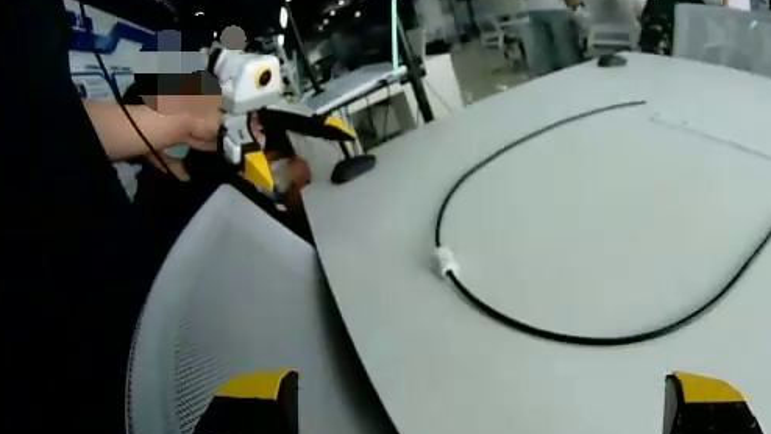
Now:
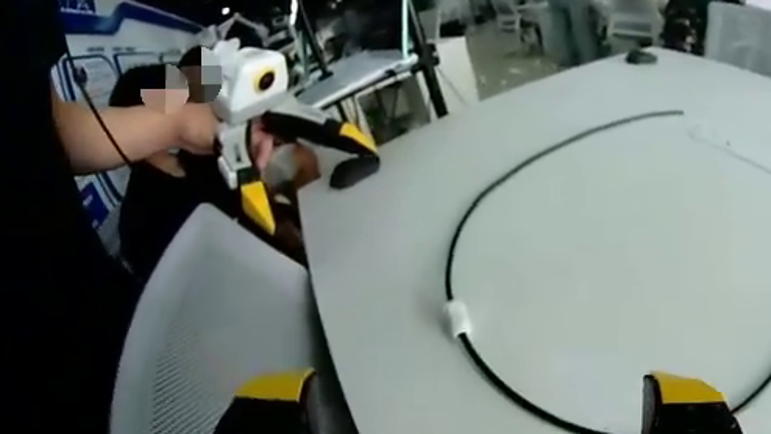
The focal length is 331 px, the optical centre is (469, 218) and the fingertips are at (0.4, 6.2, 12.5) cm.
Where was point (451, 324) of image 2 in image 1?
[440, 266]
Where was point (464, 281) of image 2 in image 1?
[452, 239]
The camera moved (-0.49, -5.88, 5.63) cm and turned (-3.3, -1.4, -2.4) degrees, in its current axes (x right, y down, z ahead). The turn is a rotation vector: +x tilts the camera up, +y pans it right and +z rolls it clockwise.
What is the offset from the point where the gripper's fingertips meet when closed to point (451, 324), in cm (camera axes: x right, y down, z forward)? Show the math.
Same point in image 1: (440, 266)
Lens distortion: small
With the camera's turn undone = (440, 266) rotated by (3.3, 1.4, 2.4) degrees = (447, 246)
Parallax in y = 246 - 324 = -78 px
Pixels from centre = 246 - 218 = 28 px
Depth = (focal length * move down - pixels from centre * move ahead) / parallax = (331 * (-5.88) - 28 * 5.63) / (-78) = (-1946.28 - 157.64) / (-78) = -2103.92 / (-78) = 27.0 cm
Right of the camera ≈ -1.5 cm
Down from the camera ≈ 9.0 cm
Offset = (right, down, depth) - fingertips = (-1.5, 9.0, 27.0) - (0.4, 6.2, 12.5) = (-1.9, 2.8, 14.5) cm
If I closed now, would that point be between the fingertips? no
